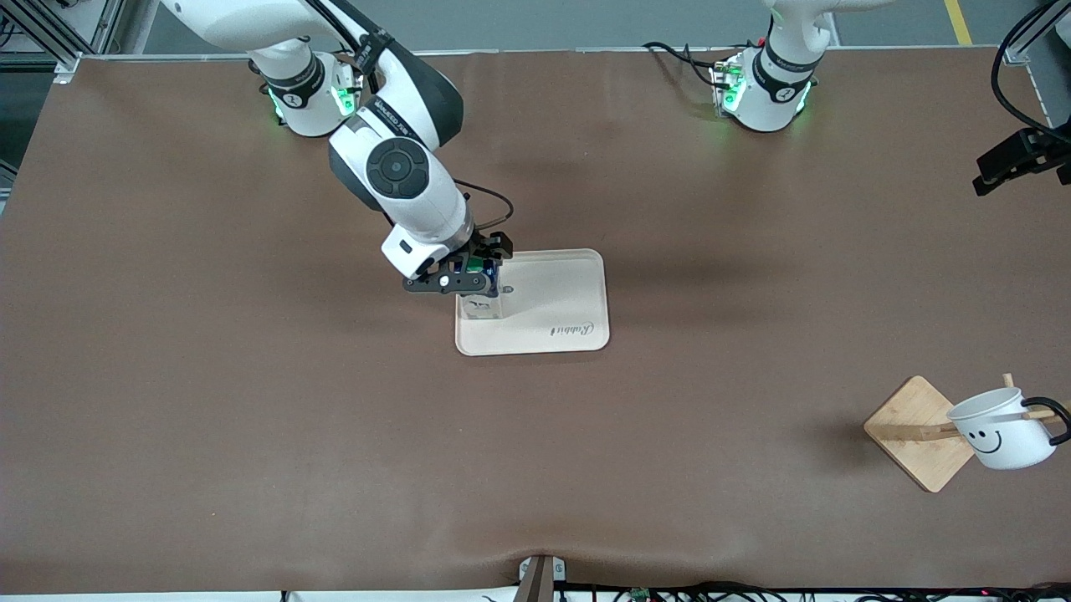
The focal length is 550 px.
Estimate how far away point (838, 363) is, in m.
1.074
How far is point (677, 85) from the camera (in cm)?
131.8
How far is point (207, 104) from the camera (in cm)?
131.8
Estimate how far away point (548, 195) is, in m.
1.217
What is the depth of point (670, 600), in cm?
94.4
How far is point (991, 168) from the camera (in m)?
0.576
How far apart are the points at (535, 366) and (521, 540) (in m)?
0.314
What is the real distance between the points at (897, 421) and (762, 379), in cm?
24.7
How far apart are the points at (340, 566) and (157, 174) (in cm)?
96.3
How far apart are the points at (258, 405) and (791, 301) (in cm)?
107.6
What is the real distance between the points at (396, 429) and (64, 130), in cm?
109.8
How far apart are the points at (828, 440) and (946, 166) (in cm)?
70.4
